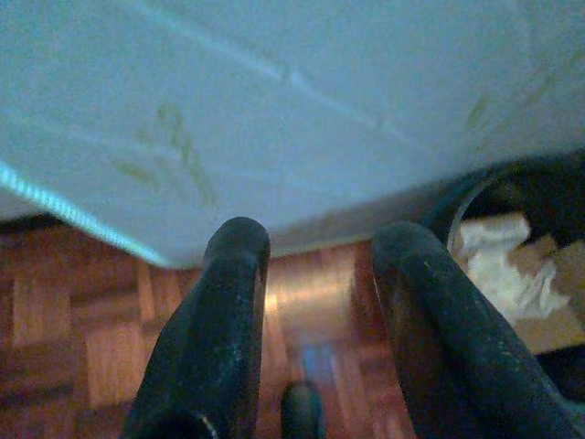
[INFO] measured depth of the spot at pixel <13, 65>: 17 centimeters.
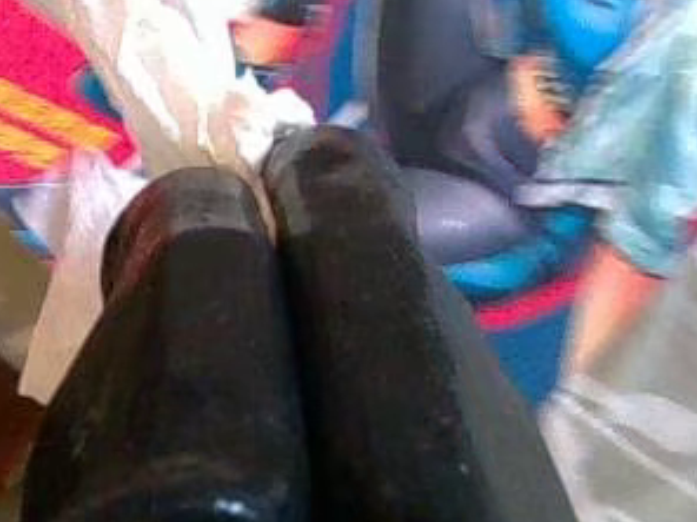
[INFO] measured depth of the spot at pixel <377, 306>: 6 centimeters.
